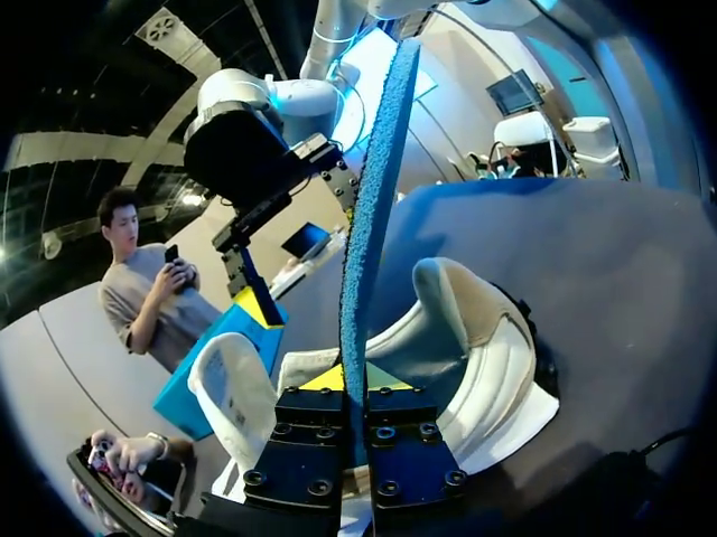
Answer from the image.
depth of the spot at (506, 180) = 39.3 centimeters.
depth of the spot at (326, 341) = 39.1 centimeters.
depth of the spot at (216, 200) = 222.8 centimeters.
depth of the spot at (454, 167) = 184.4 centimeters.
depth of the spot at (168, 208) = 472.0 centimeters.
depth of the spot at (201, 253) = 218.4 centimeters.
